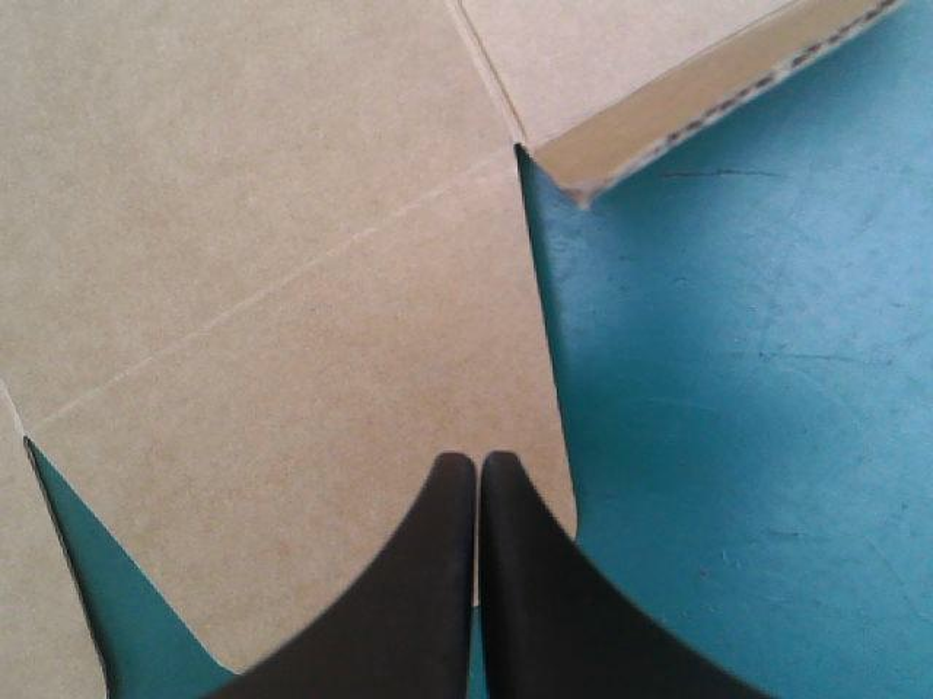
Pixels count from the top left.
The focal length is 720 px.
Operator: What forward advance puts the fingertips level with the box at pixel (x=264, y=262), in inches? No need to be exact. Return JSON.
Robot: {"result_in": 3}
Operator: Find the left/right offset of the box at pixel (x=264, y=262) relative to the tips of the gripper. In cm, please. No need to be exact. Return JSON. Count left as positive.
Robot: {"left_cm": 6}
